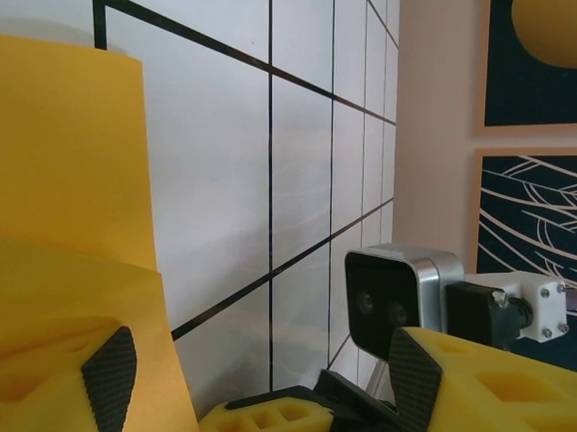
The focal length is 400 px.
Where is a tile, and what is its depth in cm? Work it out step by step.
Position in the image: (301, 136)
Edges: (301, 88), (301, 251)
Span in the image = 251 − 88 = 163 px
Actual span ≈ 9.4 cm
Distance from the camera = focal length × actual span ÷ span in the image = 400 × 9.4 ÷ 163 = 23.1 cm
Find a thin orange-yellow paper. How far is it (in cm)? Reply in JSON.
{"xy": [44, 136], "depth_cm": 8.2}
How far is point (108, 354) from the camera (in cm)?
8.1
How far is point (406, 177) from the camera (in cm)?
59.1
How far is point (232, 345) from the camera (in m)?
0.17
